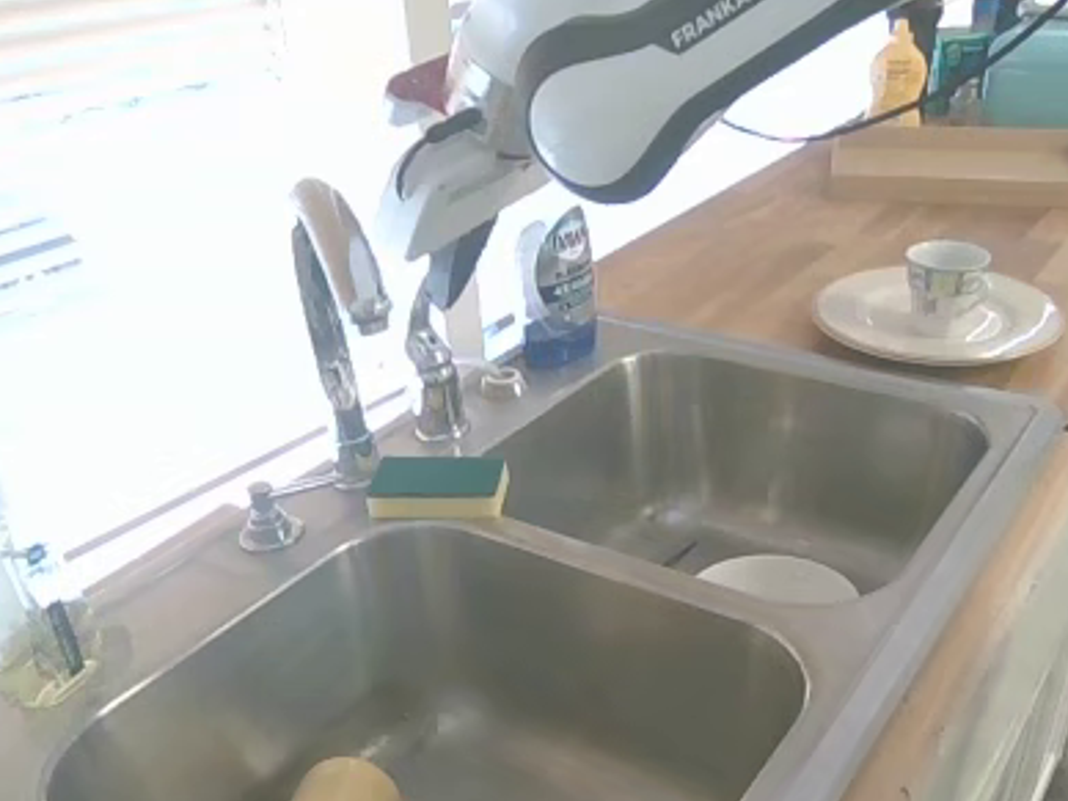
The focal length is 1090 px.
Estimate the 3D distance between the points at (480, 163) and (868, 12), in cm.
28.9
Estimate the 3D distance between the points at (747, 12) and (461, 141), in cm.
24.2
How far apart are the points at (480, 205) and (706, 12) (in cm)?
26.7
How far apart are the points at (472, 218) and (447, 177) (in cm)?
7.2
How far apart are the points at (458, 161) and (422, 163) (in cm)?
2.5
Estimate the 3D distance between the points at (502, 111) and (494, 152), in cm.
3.7
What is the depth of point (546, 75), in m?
0.576
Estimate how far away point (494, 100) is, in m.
0.686
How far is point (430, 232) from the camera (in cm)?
72.2
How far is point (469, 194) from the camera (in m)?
0.736
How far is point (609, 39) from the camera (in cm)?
55.8
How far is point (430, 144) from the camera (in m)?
0.673
